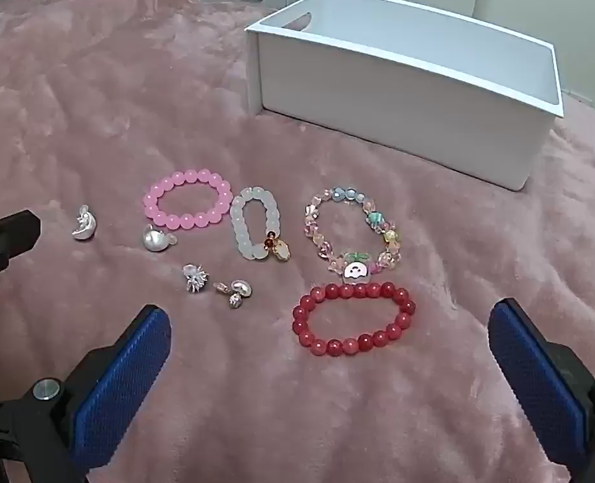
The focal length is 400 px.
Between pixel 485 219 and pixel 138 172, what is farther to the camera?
pixel 138 172

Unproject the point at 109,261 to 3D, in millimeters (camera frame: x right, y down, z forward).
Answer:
(-142, 19, 273)

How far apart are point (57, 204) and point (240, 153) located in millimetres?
178

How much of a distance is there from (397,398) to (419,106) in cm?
23.4

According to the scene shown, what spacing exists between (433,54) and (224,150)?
0.889 ft

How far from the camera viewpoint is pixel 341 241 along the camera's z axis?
0.947ft

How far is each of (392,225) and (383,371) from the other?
11.8 cm

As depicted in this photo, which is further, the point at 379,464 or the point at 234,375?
the point at 234,375

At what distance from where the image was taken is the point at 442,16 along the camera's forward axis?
37.1 cm

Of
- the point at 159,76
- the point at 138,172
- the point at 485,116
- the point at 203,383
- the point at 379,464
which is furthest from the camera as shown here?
the point at 159,76

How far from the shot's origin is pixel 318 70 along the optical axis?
0.334m

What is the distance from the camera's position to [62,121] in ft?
1.238

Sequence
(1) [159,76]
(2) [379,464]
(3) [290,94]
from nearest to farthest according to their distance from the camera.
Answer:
(2) [379,464]
(3) [290,94]
(1) [159,76]

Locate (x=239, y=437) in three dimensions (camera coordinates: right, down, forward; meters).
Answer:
(-0.033, 0.108, 0.195)

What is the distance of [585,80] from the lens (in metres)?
0.908

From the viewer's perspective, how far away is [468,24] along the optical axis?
363 millimetres

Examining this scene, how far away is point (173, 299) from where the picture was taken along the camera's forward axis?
257 mm

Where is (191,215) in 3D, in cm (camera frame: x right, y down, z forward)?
(-8.5, -1.9, 30.8)

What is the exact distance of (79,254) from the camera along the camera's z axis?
10.81 inches

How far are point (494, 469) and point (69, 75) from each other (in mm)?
582

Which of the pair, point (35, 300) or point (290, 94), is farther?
point (290, 94)

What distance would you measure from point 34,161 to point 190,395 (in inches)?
11.64

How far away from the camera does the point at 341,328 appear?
245mm
